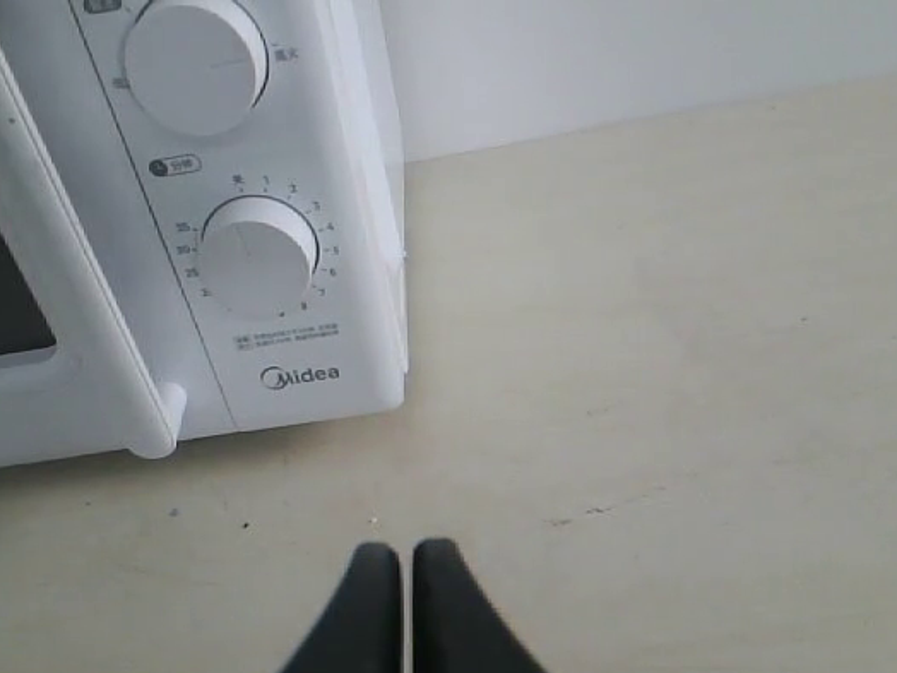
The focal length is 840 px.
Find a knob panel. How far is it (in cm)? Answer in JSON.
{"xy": [262, 257], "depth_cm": 32.4}
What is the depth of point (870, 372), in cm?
37.5
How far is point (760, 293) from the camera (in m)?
0.44
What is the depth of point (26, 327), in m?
0.35
